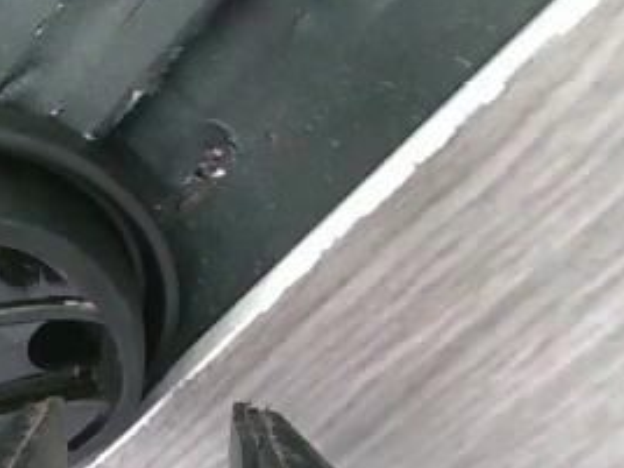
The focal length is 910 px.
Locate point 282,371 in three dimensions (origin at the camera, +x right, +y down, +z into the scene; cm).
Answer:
(-0.6, 2.7, 17.8)

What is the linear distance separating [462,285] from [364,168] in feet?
0.09

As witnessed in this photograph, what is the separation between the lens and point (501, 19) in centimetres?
16.0

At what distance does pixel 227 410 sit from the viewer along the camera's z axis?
0.596 feet

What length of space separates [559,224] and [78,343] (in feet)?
0.29

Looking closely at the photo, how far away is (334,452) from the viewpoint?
0.18m

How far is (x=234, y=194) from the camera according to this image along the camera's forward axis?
0.556 feet

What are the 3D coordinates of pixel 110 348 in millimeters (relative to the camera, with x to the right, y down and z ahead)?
(-37, 21, 165)

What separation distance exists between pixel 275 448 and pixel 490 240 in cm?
6.7

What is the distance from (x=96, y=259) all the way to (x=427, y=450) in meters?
0.08

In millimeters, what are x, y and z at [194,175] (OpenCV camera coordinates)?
(-22, -11, 169)

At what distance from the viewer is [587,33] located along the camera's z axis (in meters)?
0.16

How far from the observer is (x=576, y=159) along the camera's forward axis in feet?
0.54

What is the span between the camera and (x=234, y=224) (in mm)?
171

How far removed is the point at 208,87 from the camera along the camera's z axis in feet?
0.54

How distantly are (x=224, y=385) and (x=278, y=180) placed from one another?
0.04 metres

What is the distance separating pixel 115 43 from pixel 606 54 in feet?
0.26

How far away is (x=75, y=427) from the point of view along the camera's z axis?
175 mm
